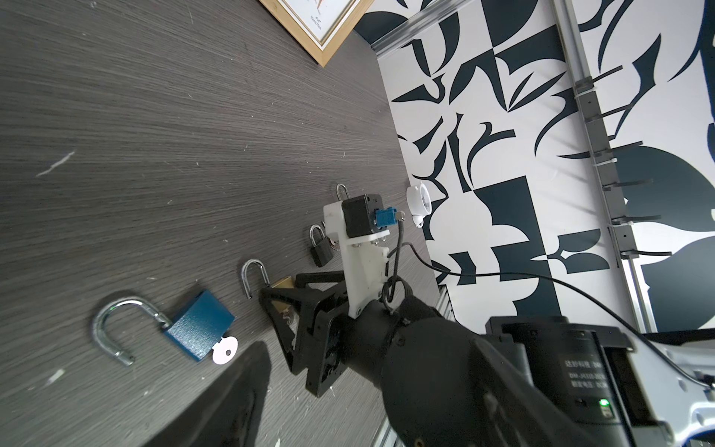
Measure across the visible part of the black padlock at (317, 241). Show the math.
True size ≈ 5.1 cm
Edges: (311, 226), (327, 263)
Apparent size = sqrt((327 - 311)^2 + (263 - 226)^2) = 40 px
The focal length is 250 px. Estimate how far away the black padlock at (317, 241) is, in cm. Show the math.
Distance = focal length * true size / apparent size = 250 * 5.1 / 40 = 31.9 cm
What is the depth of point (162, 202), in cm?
19.9
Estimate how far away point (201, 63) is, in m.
0.25
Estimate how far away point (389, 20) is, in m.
0.70
